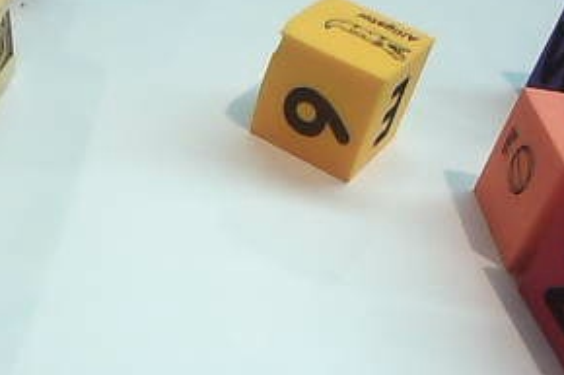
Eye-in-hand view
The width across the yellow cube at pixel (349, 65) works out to 2.3 inches.
